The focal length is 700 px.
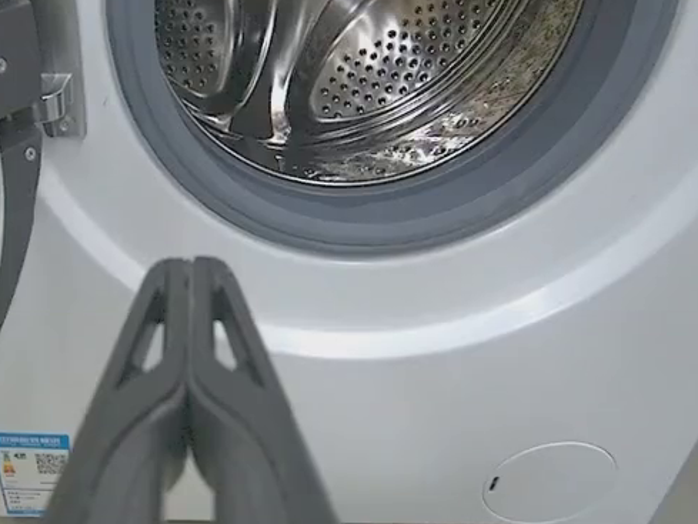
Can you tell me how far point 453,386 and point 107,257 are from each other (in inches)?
11.16

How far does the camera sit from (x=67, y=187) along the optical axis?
0.443 meters

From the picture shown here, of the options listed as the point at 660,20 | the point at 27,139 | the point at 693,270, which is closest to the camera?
the point at 27,139

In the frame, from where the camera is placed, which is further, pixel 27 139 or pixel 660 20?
pixel 660 20

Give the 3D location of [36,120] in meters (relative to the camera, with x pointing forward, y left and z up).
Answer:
(0.375, 0.180, 0.082)

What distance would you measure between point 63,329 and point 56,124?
15.7cm

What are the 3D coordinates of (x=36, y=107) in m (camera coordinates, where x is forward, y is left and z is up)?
(0.373, 0.180, 0.089)

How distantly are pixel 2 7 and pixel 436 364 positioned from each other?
1.279ft

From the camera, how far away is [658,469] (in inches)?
25.92

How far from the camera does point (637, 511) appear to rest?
692 millimetres

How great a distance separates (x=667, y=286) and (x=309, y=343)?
25.5 cm

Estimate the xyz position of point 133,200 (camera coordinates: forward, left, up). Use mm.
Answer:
(459, 148, 41)

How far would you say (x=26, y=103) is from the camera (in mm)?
353

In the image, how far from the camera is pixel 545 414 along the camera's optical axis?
1.973 feet

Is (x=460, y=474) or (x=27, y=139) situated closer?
(x=27, y=139)

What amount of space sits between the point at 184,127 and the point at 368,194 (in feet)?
0.479

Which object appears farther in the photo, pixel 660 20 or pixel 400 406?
pixel 400 406

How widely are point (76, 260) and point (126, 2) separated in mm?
177

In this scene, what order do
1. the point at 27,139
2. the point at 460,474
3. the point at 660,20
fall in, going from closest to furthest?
the point at 27,139
the point at 660,20
the point at 460,474

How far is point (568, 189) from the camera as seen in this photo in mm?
509

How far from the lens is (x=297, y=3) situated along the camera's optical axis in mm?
767

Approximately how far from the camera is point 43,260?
0.450 metres

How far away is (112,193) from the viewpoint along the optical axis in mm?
452
